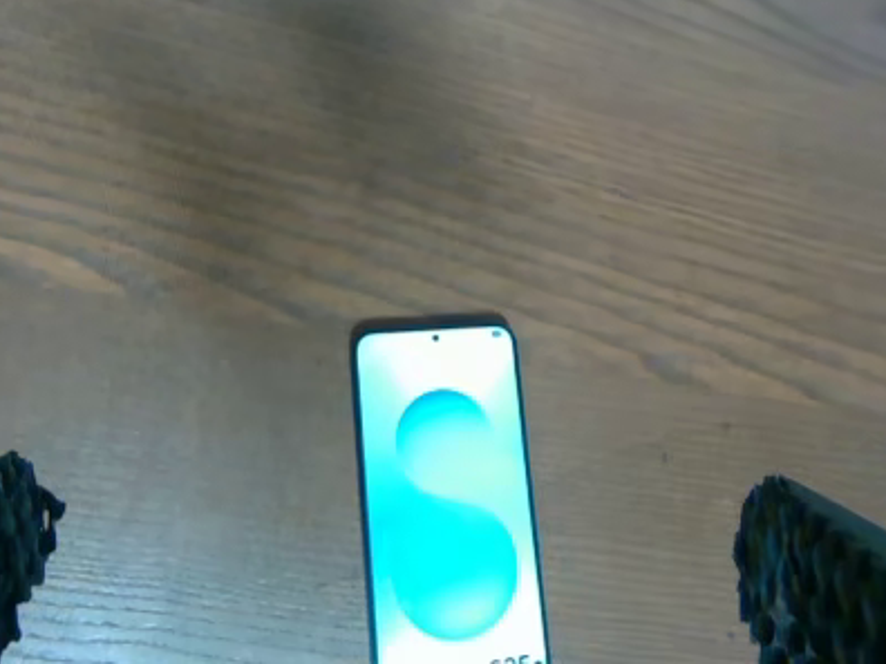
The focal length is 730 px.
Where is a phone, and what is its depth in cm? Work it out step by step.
Position in the image: (444, 466)
Edge pixels: (360, 498), (532, 486)
Size in pixels = √((532 - 360)² + (498 - 486)²) = 172 px
Actual size ≈ 7.6 cm
Distance = focal length × actual size / size in pixels = 730 × 7.6 / 172 = 32.3 cm
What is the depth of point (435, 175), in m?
0.35
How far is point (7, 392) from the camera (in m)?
0.29
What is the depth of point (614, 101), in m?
0.38
